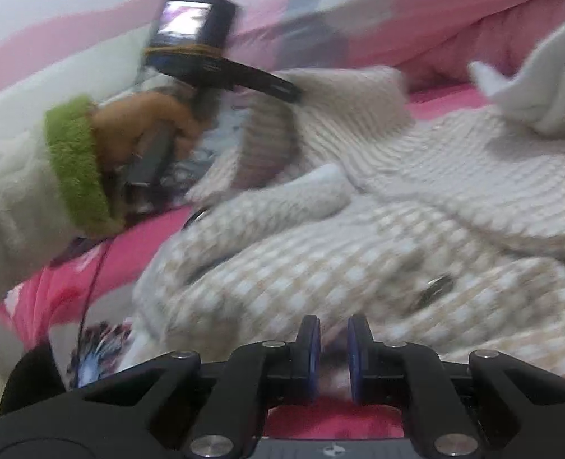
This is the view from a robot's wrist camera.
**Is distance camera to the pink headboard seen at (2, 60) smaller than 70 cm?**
No.

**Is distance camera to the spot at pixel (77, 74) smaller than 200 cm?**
Yes.

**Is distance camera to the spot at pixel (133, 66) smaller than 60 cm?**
No.

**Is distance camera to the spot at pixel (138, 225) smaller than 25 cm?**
No.

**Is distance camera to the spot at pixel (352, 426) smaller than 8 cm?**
No.

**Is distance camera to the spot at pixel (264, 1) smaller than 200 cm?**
Yes.

